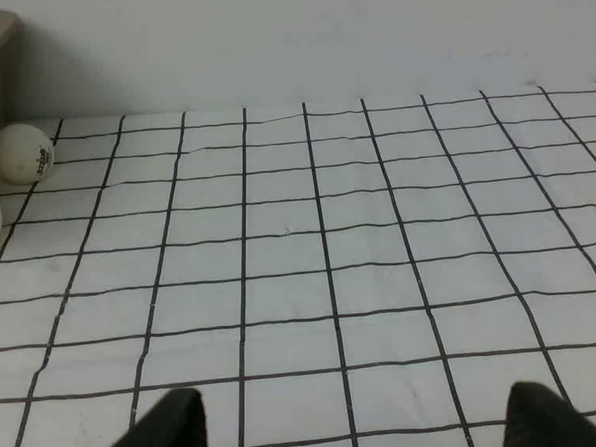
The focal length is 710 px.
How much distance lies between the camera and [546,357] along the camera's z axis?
32.6cm

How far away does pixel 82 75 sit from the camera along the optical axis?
1.891 feet

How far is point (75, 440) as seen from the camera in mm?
309

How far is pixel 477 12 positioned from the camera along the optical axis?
555 millimetres

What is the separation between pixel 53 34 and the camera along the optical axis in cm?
55.9

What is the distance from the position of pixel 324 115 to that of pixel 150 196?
16.0cm

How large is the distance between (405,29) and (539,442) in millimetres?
501

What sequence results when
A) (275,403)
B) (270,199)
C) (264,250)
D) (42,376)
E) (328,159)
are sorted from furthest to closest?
(328,159) > (270,199) > (264,250) > (42,376) > (275,403)

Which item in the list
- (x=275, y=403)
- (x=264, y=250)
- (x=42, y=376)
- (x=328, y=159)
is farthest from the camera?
(x=328, y=159)

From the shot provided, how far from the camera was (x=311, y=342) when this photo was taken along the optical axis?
0.35 metres

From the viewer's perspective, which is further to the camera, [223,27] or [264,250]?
[223,27]

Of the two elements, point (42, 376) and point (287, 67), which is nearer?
point (42, 376)

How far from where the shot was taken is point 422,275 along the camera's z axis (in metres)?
0.38

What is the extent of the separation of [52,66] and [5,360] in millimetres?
292

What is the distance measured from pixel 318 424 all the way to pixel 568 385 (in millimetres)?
113

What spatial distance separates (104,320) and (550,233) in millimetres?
253

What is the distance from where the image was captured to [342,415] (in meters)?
0.31

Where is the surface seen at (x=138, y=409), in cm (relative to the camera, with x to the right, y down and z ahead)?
(-7.1, 8.4, 32.1)

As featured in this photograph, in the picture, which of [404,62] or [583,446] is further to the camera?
[404,62]

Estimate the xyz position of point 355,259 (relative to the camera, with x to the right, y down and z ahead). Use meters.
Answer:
(0.033, 0.020, 0.402)

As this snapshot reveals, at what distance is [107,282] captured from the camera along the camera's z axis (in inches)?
15.84

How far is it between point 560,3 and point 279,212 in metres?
0.29

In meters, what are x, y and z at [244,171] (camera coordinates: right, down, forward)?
(-0.037, -0.036, 0.497)
